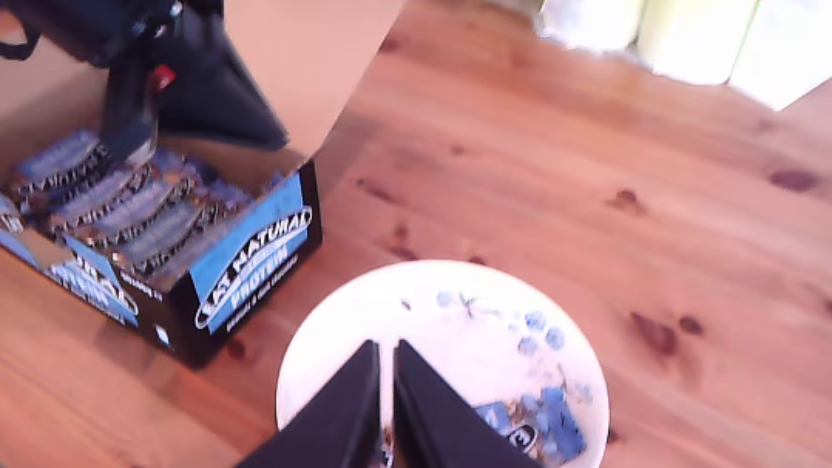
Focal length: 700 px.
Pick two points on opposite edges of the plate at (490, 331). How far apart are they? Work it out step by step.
Actual size ≈ 19.0 cm
Edges: (298, 329), (608, 396)
Apparent size = √((608 − 298)² + (396 − 329)²) = 317 px
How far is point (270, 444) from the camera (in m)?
0.091
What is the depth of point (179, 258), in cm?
50.7
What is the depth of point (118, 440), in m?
0.434
